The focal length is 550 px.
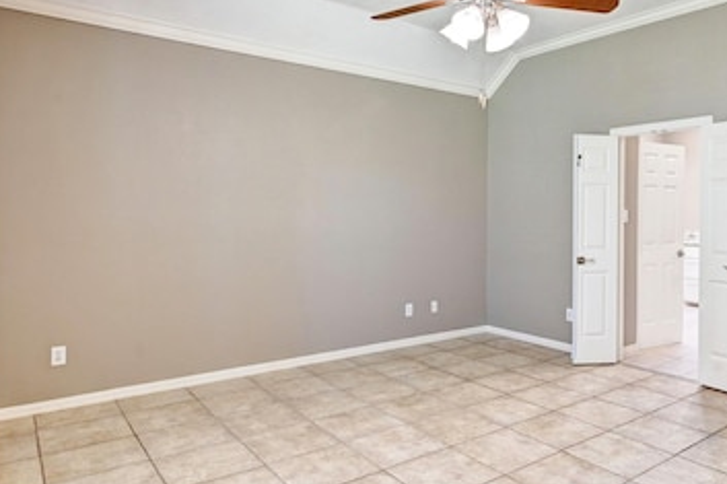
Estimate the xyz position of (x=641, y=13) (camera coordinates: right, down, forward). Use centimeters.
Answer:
(238, -197, 423)

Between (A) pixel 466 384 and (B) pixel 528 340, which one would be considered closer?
(A) pixel 466 384

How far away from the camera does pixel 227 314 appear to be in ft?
15.7

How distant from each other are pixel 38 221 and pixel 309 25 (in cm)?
245

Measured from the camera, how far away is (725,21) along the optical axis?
12.1 ft

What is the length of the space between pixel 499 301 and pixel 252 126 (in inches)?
123

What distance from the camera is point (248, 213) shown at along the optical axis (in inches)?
190

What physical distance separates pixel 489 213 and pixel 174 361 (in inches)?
133

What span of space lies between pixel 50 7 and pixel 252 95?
1.37m

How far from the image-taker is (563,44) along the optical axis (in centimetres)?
504

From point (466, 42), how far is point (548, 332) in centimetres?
352

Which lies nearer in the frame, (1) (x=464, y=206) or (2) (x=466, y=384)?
(2) (x=466, y=384)

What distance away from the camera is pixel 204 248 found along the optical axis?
467cm

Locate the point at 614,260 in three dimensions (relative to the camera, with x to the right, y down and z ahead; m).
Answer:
(2.31, 0.17, 4.67)

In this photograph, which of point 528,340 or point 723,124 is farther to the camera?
point 528,340

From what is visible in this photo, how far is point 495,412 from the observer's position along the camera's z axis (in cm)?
374

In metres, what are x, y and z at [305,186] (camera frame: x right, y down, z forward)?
(-0.45, -0.50, 5.03)

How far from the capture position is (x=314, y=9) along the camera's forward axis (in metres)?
4.71

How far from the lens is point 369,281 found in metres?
5.38

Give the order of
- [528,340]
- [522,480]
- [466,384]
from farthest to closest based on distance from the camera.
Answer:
1. [528,340]
2. [466,384]
3. [522,480]

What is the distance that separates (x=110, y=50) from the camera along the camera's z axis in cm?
427

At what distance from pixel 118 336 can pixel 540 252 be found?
3.71 metres

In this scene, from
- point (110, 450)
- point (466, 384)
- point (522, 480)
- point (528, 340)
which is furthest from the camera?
point (528, 340)
